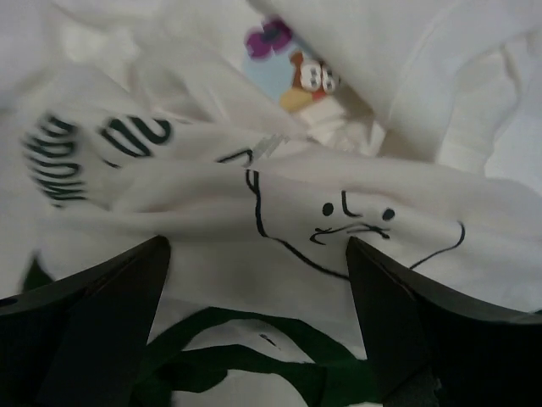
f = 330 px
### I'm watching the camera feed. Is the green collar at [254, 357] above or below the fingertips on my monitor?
Below

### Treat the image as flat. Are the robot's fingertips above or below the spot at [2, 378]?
Above

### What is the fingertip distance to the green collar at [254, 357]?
Approximately 5.3 in

